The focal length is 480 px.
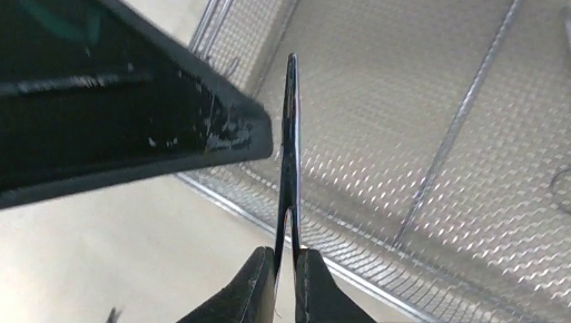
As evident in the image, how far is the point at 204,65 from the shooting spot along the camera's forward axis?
120mm

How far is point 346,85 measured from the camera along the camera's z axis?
0.352 meters

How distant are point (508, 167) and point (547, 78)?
60mm

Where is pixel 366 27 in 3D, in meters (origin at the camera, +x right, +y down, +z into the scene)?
(0.058, -0.095, 0.351)

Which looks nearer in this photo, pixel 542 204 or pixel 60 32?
pixel 60 32

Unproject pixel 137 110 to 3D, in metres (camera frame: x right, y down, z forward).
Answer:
(-0.035, -0.012, 0.117)

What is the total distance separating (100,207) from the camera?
0.433 meters

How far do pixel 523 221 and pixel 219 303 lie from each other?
0.252m

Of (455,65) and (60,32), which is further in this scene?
(455,65)

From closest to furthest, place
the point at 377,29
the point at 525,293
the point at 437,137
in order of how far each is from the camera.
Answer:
the point at 525,293 < the point at 437,137 < the point at 377,29

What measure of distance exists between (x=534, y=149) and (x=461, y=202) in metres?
0.055

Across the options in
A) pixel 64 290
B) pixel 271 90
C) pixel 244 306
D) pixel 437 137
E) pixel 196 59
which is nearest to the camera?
pixel 244 306

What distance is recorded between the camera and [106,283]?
0.420 m

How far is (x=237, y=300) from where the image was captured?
9.7cm

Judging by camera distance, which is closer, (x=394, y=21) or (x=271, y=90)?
(x=394, y=21)

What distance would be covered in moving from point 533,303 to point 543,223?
49mm

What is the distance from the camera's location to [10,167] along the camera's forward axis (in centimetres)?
10.9

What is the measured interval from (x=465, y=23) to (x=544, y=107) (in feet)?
0.249

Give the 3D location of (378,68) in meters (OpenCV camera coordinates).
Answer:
(0.066, -0.065, 0.343)

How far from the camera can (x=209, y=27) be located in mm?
330

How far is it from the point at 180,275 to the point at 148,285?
3.4 cm

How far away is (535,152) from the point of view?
293 mm

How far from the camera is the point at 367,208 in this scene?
33.3 cm
